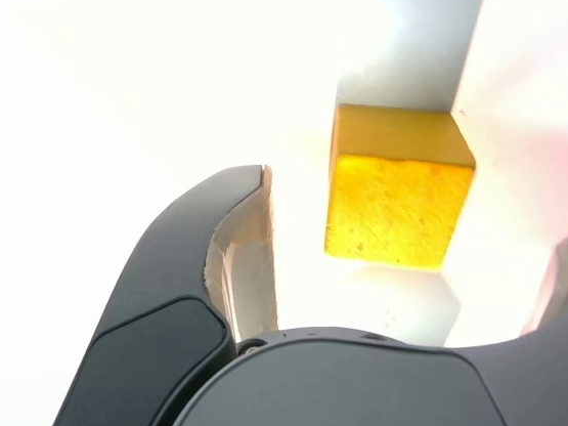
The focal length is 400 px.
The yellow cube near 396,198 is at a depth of 117 mm.
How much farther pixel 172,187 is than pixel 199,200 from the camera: 79 mm.
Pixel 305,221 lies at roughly 178 mm from the camera.
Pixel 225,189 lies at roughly 100 mm from the camera.
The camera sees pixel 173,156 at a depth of 166 mm.
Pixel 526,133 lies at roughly 141 mm from the camera.
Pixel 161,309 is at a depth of 71 mm.
